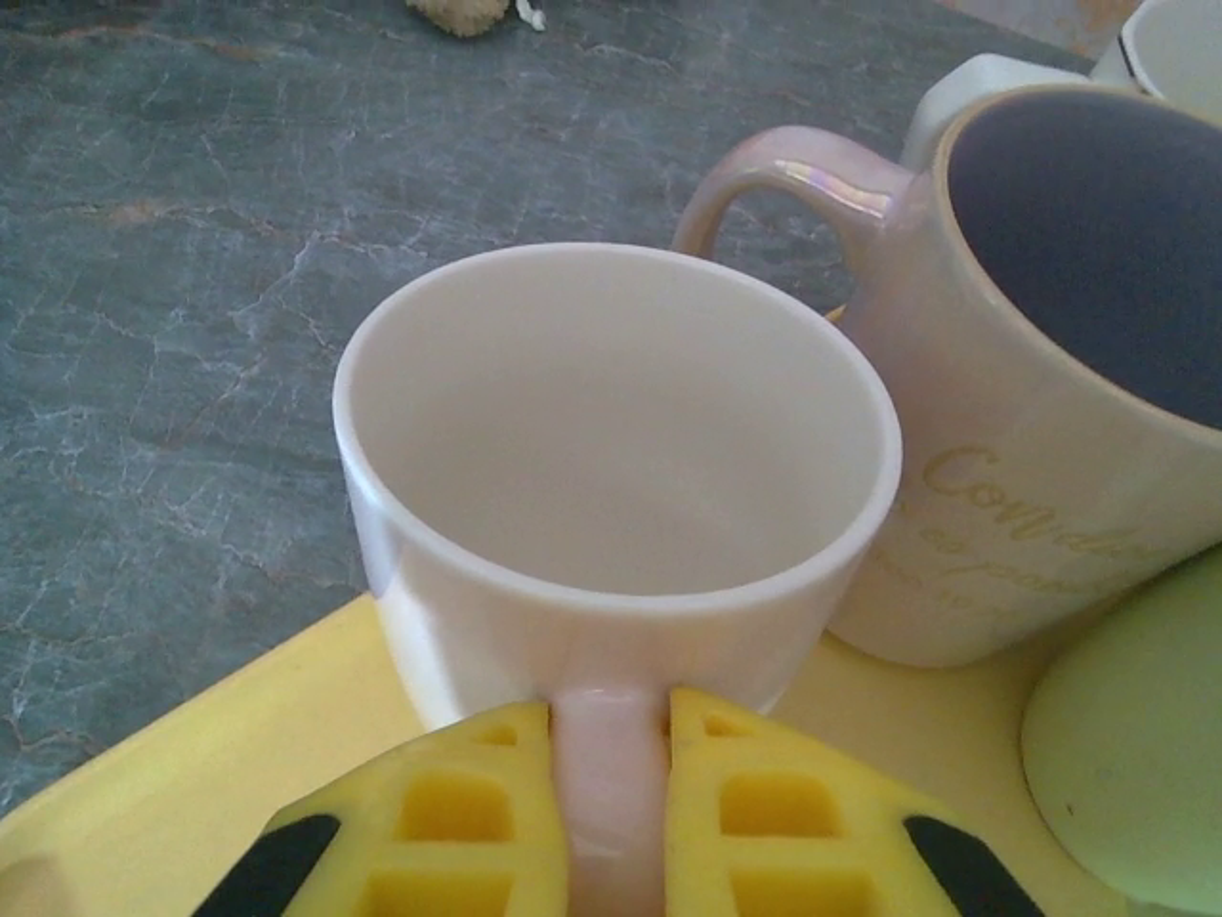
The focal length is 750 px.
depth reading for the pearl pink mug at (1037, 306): 169 mm
